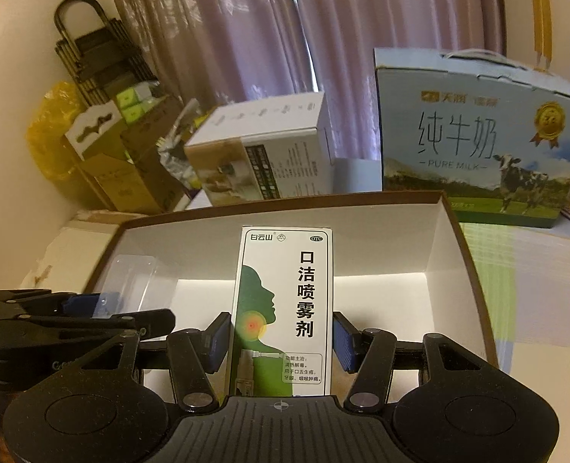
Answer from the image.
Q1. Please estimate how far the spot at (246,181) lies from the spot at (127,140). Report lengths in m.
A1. I'd say 0.726 meters.

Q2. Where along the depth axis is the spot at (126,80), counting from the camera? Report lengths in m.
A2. 1.335 meters or so.

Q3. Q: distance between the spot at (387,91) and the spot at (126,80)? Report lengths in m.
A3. I'd say 1.696 meters.

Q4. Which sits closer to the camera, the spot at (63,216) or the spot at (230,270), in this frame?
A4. It looks like the spot at (230,270) is nearer.

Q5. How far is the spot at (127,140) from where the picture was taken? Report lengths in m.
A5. Close to 0.847 meters.

